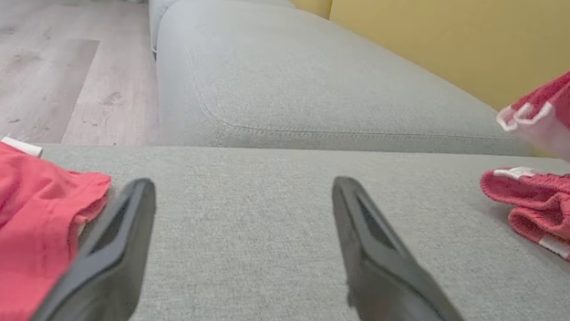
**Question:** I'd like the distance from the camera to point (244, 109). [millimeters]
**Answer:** about 619 mm

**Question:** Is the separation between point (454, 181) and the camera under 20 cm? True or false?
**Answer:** false

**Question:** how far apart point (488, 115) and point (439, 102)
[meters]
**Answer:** about 0.088 m

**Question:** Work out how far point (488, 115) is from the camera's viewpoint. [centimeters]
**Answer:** about 75.8 cm

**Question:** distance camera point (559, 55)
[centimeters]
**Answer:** about 76.4 cm

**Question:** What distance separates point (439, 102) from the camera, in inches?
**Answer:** about 29.2 in

